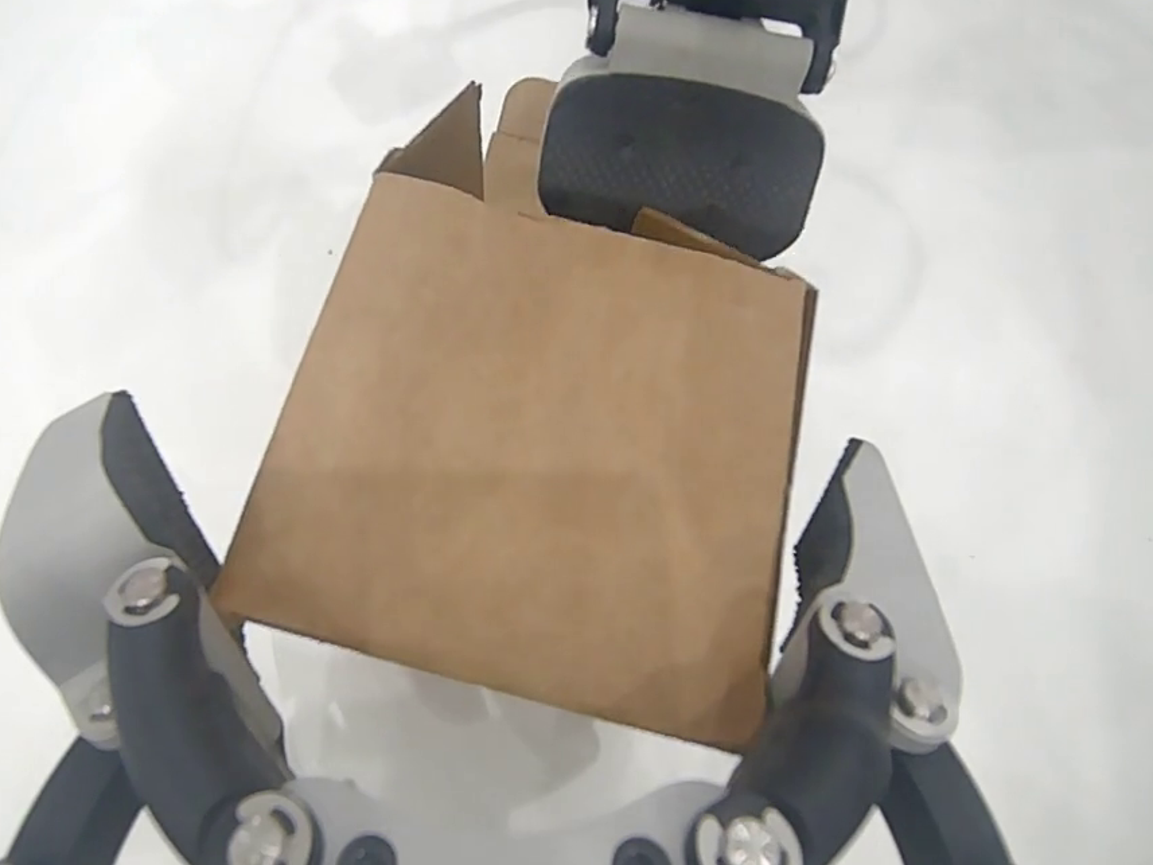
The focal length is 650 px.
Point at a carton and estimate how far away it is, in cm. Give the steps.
Location: (550, 365)
Edge pixels: (314, 330), (791, 462)
Size in pixels = √((791 - 314)² + (462 - 330)²) = 495 px
True size ≈ 8.0 cm
Distance = focal length · true size / size in pixels = 650 · 8.0 / 495 = 10.5 cm
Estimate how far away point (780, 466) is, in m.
0.104
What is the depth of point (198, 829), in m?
0.061
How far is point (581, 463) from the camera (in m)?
0.096
